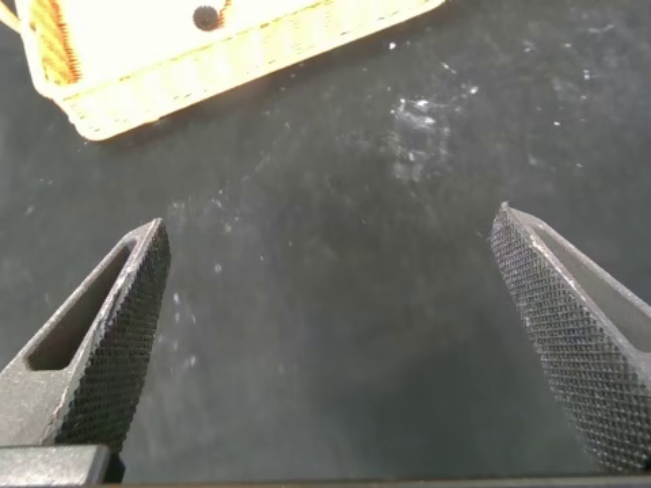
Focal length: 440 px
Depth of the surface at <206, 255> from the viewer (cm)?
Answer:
36 centimetres
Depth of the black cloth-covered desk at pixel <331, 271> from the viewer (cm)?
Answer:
35 centimetres
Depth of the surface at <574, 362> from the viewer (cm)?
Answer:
9 centimetres
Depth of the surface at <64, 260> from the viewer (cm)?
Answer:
37 centimetres
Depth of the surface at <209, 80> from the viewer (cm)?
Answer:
41 centimetres
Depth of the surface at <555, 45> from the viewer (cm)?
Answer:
42 centimetres
